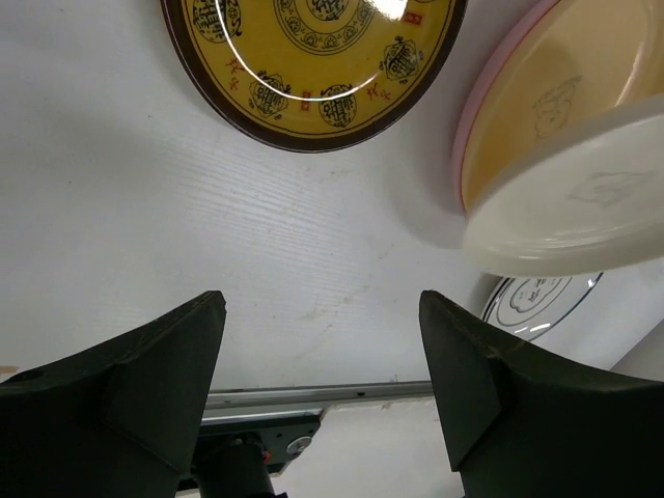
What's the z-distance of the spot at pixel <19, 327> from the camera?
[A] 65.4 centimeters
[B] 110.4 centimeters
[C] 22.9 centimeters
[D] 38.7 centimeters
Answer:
C
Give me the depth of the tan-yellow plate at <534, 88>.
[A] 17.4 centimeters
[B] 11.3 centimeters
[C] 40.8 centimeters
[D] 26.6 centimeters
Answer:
D
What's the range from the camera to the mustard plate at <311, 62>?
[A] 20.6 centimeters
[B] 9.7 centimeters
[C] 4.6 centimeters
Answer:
A
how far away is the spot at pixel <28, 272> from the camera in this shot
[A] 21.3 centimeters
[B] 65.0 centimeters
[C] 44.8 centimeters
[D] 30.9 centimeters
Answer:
A
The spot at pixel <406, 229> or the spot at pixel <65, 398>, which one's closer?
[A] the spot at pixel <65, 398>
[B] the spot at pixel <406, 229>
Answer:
A
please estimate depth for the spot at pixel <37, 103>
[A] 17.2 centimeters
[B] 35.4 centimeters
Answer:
A
